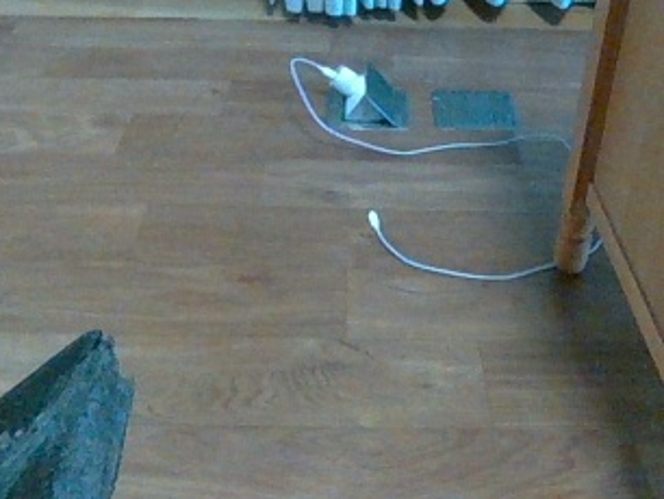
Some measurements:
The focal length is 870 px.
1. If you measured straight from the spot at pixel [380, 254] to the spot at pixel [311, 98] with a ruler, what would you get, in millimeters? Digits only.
425
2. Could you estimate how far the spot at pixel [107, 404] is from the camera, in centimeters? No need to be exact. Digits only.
10
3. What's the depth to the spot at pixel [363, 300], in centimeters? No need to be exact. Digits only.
97
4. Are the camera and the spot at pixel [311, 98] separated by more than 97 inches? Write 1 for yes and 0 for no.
0
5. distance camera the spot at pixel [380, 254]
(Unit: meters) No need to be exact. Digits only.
1.03
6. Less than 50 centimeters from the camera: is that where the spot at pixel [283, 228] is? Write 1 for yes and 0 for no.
0
